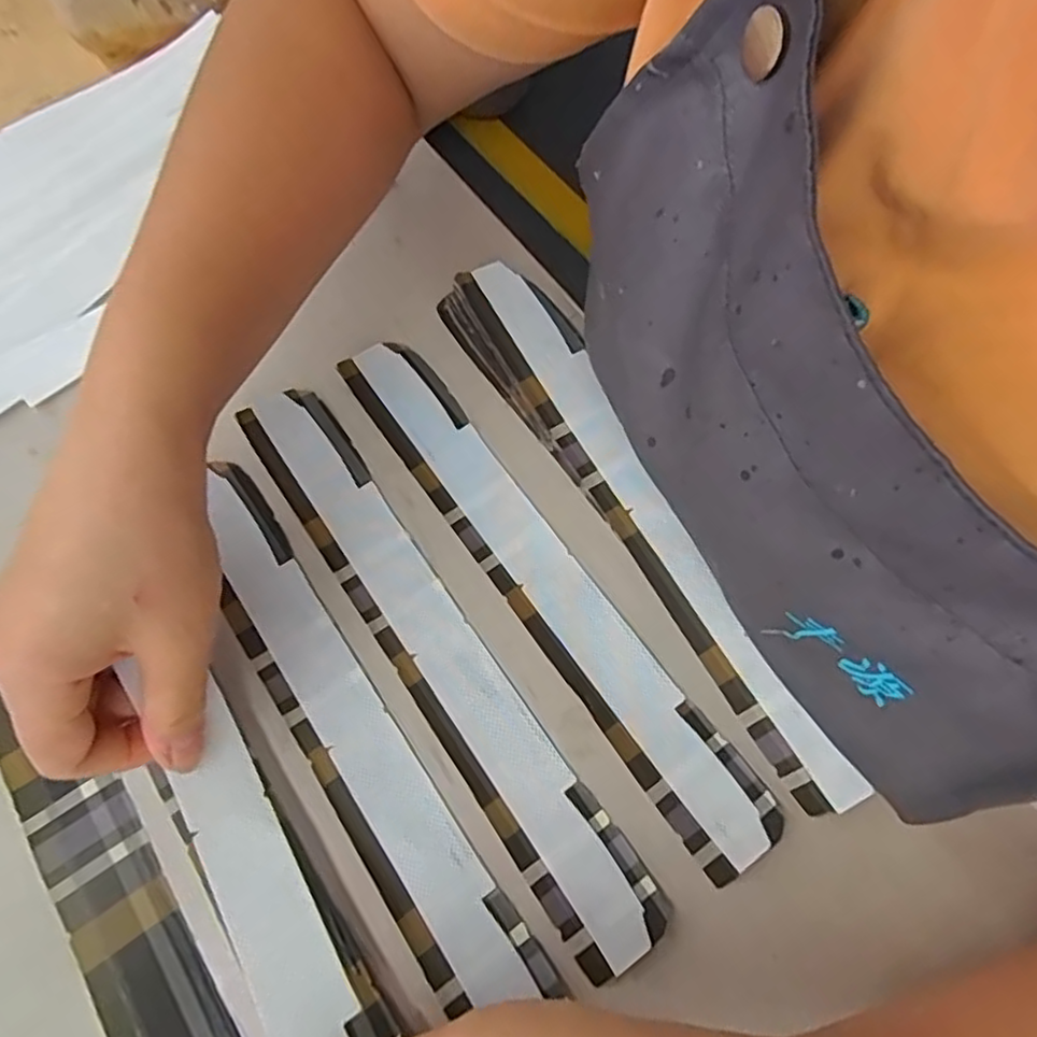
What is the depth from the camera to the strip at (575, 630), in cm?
28.8
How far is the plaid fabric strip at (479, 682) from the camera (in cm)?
27.7
